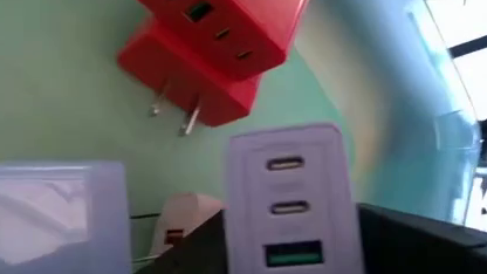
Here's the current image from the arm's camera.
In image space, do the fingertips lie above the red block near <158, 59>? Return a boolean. false
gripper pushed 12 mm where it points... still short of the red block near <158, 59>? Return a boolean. true
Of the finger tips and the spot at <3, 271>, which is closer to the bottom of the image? the spot at <3, 271>
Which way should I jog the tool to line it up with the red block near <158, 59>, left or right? left
